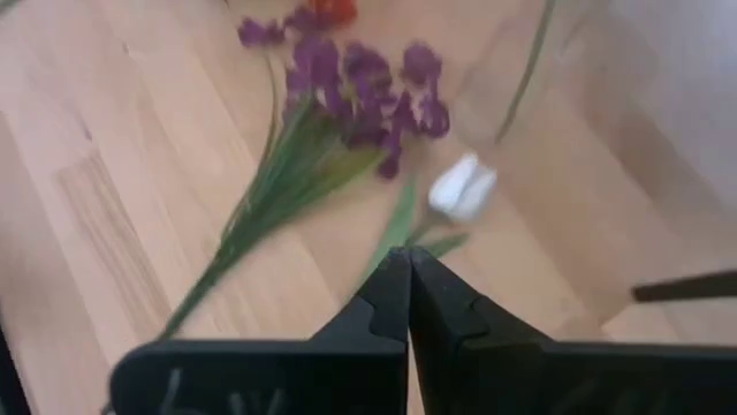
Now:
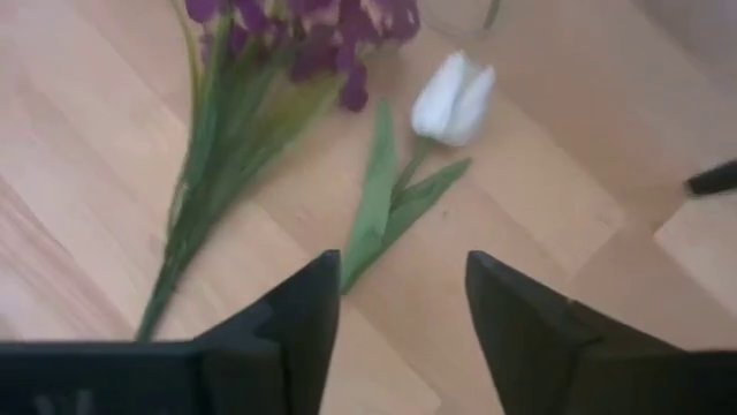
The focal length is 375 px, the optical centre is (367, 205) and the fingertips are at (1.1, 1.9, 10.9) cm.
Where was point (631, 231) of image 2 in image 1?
[583, 320]
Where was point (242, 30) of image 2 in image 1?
[318, 104]
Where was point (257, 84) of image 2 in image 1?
[321, 144]
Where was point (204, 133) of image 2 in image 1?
[274, 168]
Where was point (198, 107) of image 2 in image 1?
[272, 149]
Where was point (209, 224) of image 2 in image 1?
[254, 238]
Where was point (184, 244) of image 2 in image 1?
[232, 250]
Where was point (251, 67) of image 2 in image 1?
[319, 131]
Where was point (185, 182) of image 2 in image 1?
[246, 203]
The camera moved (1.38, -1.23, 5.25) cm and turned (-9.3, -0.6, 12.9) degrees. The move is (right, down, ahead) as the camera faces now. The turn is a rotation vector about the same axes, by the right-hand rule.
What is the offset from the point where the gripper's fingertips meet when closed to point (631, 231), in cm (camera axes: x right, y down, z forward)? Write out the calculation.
Same point in image 1: (583, 320)
Lens distortion: small
With the camera's turn undone = (583, 320) rotated by (9.3, 0.6, -12.9) degrees = (596, 207)
Disparity in x = 596 - 631 = -35 px
Pixels from centre = 596 - 367 = 229 px
Depth = (focal length * move right - pixels from centre * move ahead) / disparity = (375 * 1.38 - 229 * 5.25) / (-35) = (517.5 - 1202.25) / (-35) = -684.75 / (-35) = 19.6 cm
Right of the camera ≈ 14.0 cm
Down from the camera ≈ 1.4 cm
Offset = (right, down, depth) - fingertips = (14.0, 1.4, 19.6) - (1.1, 1.9, 10.9) = (12.9, -0.5, 8.7) cm
If I closed now, would that point be between the fingertips? no
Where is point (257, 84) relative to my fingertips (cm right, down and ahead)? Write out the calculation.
Same point in image 1: (321, 144)
Lens distortion: small
With the camera's turn undone = (321, 144) rotated by (9.3, 0.6, -12.9) degrees = (303, 92)
Disparity in x = 303 - 257 = 46 px
Pixels from centre = 303 - 367 = -64 px
Depth = (focal length * move right - pixels from centre * move ahead) / disparity = (375 * 1.38 - (-64) * 5.25) / 46 = (517.5 - (-336)) / 46 = 853.5 / 46 = 18.6 cm
Right of the camera = (x - centre x) * depth / focal length = (257 - 367) * 18.6 / 375 = -5.5 cm
Down from the camera = (y - centre y) * depth / focal length = (84 - 205) * 18.6 / 375 = -6.0 cm
Offset = (right, down, depth) - fingertips = (-5.5, -6.0, 18.6) - (1.1, 1.9, 10.9) = (-6.6, -7.9, 7.7) cm
If I closed now, would that point be between the fingertips? no
